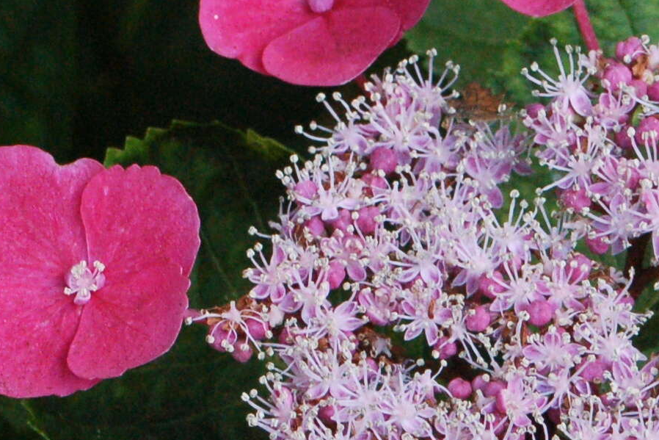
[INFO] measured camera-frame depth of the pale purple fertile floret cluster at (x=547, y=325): 11.9 inches
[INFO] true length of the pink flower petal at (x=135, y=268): 1.1 inches
